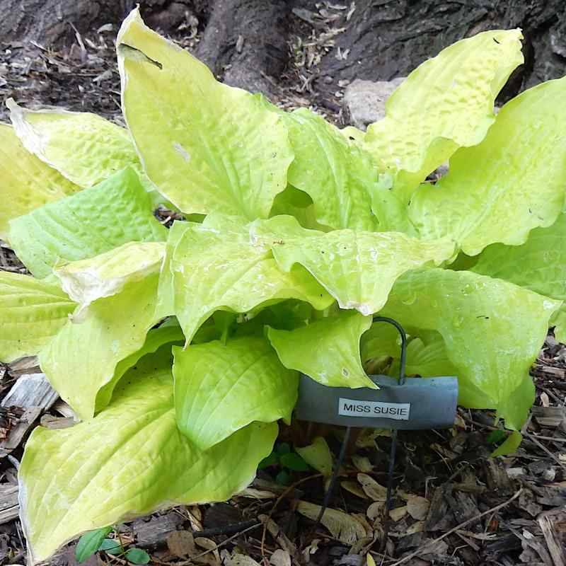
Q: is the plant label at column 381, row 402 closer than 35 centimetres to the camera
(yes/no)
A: no
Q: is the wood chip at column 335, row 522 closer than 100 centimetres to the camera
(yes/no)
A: yes
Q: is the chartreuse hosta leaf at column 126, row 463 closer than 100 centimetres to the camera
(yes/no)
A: yes
